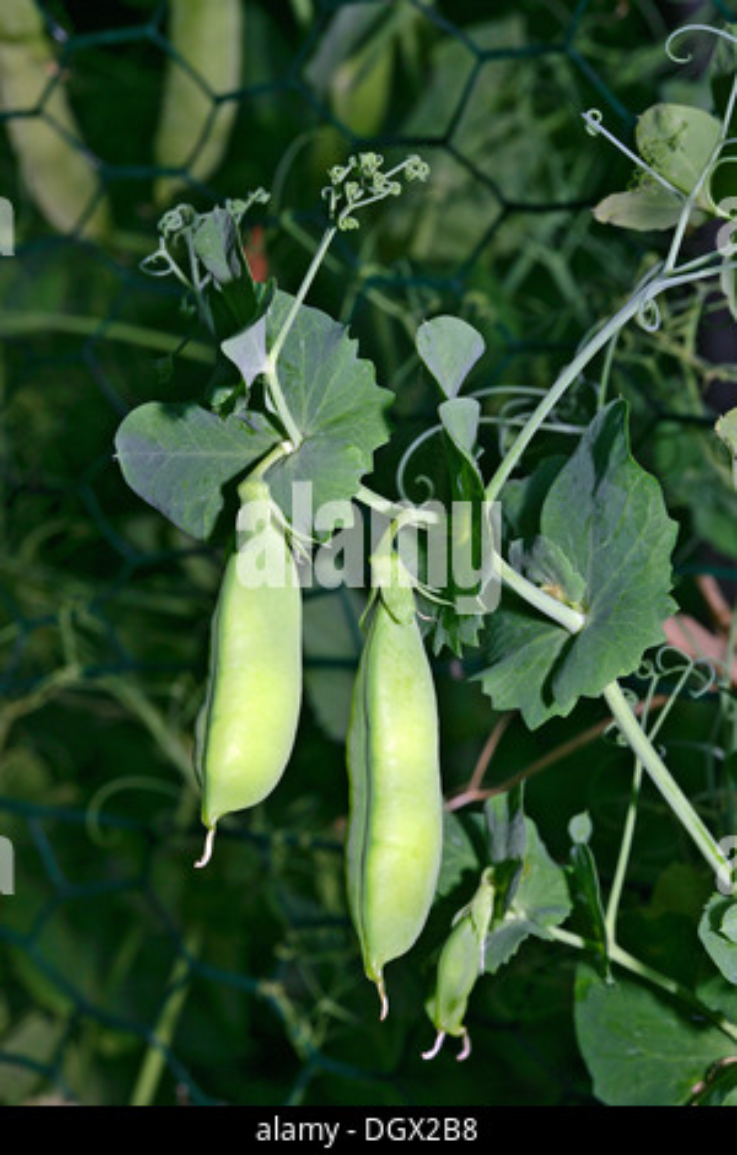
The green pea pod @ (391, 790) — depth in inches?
12.7 inches
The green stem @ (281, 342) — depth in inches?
12.6 inches
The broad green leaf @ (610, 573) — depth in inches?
13.5 inches
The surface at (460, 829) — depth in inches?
15.0 inches
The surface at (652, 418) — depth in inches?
17.4 inches
